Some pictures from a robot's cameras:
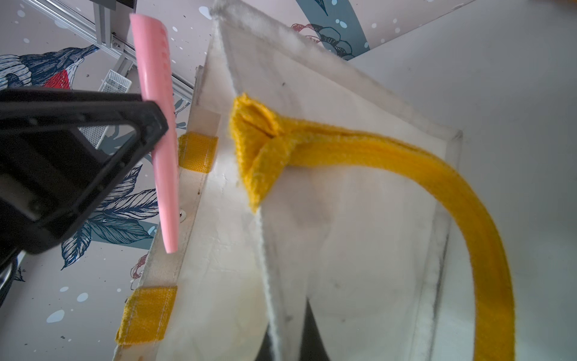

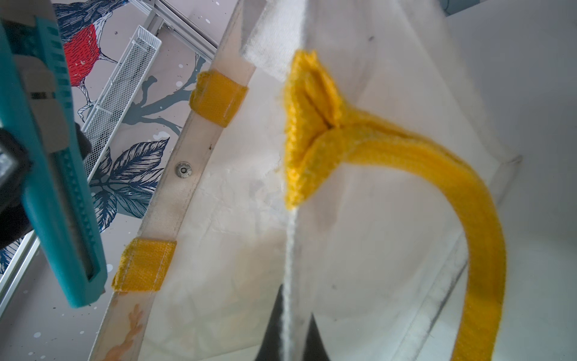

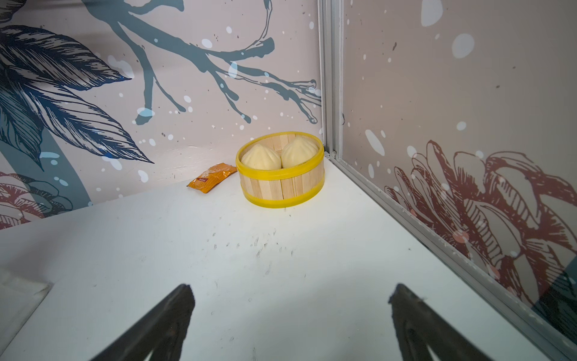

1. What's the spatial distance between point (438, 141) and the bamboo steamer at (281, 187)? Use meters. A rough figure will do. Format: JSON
{"result_m": 0.24}
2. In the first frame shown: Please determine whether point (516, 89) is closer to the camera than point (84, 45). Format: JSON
{"result": true}
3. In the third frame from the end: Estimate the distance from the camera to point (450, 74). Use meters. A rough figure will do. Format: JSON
{"result_m": 0.26}
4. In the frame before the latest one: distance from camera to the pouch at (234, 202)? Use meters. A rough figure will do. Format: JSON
{"result_m": 0.22}
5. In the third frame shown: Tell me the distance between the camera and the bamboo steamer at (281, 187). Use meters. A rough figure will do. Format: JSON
{"result_m": 0.33}
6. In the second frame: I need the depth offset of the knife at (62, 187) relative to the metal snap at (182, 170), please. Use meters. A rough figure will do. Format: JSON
{"result_m": -0.07}
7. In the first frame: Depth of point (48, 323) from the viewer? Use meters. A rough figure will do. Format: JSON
{"result_m": 0.56}
